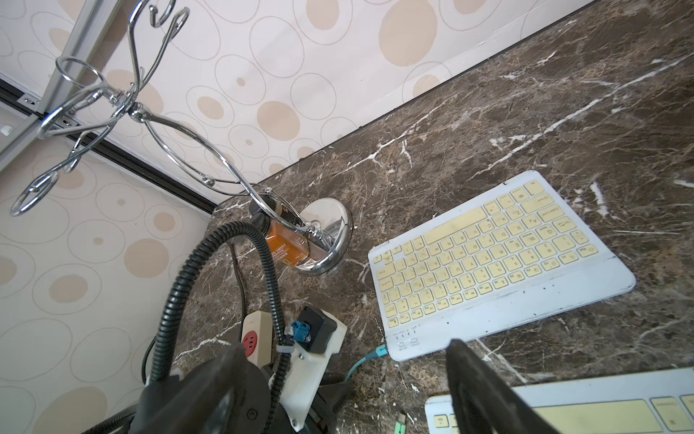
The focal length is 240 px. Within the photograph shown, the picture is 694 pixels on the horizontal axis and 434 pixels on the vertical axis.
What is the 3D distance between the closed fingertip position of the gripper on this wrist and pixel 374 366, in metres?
0.253

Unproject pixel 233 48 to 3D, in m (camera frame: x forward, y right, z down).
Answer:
(0.476, -0.220, -0.307)

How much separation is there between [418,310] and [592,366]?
0.155 meters

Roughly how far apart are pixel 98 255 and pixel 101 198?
142 millimetres

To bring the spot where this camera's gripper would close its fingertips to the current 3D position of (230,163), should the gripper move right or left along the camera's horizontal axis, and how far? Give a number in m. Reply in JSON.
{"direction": "left", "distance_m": 0.166}

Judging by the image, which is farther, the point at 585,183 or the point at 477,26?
the point at 477,26

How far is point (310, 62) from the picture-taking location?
1.622ft

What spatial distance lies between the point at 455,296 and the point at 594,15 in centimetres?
44.7

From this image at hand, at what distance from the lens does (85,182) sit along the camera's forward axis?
615mm

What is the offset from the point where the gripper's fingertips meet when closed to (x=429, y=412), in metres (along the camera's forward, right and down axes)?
(0.158, 0.087, 0.142)

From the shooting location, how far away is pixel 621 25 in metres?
0.330

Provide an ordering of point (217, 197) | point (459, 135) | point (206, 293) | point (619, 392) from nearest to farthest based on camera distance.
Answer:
point (619, 392) → point (459, 135) → point (206, 293) → point (217, 197)

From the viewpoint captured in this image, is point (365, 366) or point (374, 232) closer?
point (365, 366)

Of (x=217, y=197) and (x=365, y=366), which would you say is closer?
(x=365, y=366)

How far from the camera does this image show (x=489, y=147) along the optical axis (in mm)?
358

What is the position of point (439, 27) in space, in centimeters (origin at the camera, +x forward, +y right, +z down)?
(43.8, 17.1, -31.7)

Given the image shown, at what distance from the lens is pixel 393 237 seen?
381 millimetres

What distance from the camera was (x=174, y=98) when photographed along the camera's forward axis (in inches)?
22.16

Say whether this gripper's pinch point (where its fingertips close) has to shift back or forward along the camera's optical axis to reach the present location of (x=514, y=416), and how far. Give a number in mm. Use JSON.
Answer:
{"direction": "back", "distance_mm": 34}

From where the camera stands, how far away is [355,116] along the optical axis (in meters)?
0.580

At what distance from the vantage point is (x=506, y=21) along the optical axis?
427 mm

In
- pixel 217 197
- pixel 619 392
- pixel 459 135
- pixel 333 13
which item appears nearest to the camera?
pixel 619 392

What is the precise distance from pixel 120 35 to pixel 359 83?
463 millimetres

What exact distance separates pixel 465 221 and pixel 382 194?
152 millimetres

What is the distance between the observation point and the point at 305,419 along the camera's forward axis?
0.221 metres

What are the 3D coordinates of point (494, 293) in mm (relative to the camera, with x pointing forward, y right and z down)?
(269, 165, 81)

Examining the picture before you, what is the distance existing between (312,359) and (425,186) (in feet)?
0.940
